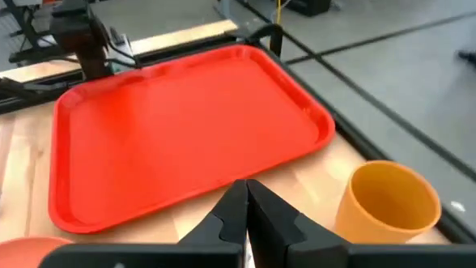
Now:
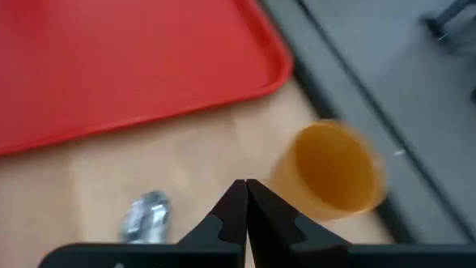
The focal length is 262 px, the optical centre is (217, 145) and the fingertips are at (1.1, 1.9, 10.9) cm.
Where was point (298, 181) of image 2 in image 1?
[361, 213]
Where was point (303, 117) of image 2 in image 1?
[357, 164]
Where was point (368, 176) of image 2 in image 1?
[426, 198]
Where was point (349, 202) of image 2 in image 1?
[416, 224]
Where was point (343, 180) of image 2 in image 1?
[405, 207]
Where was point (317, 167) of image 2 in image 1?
[378, 200]
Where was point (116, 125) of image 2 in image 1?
[204, 190]
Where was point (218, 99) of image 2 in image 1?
[280, 159]
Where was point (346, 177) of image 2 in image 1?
[407, 204]
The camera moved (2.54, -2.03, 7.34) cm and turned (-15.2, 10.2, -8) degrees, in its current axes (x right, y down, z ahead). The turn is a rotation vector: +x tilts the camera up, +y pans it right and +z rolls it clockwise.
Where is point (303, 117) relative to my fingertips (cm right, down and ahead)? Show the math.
Match in image 1: (357, 164)
Lens distortion: small
Without the rotation = (357, 164) rotated by (15.2, -10.2, 8) degrees = (303, 110)
Parallax in y = 110 - 117 = -7 px, too small to triangulate
Depth by eye ≈ 33.4 cm
Right of the camera = (x - centre x) · depth / focal length = (303 - 217) · 33.4 / 262 = 11.0 cm
Down from the camera = (y - centre y) · depth / focal length = (117 - 145) · 33.4 / 262 = -3.6 cm
From the fingertips = (right, down, depth) - fingertips = (11.0, -3.6, 33.4) - (1.1, 1.9, 10.9) = (9.9, -5.5, 22.5) cm
If I closed now, would that point be between the fingertips? no
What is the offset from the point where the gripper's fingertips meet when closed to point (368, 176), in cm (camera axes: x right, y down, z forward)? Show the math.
Match in image 1: (426, 198)
Lens distortion: small
Without the rotation = (426, 198) rotated by (15.2, -10.2, 8) degrees = (351, 148)
Parallax in y = 148 - 176 = -28 px
Pixels from centre = 148 - 145 = 3 px
Depth = (focal length · move down - pixels from centre · move ahead) / parallax = (262 · (-2.03) - 3 · 7.34) / (-28) = (-531.86 - 22.02) / (-28) = -553.88 / (-28) = 19.8 cm
Right of the camera = (x - centre x) · depth / focal length = (368 - 217) · 19.8 / 262 = 11.4 cm
Down from the camera = (y - centre y) · depth / focal length = (176 - 145) · 19.8 / 262 = 2.3 cm
From the fingertips = (right, down, depth) - fingertips = (11.4, 2.3, 19.8) - (1.1, 1.9, 10.9) = (10.3, 0.4, 8.9) cm
If I closed now, would that point be between the fingertips? no
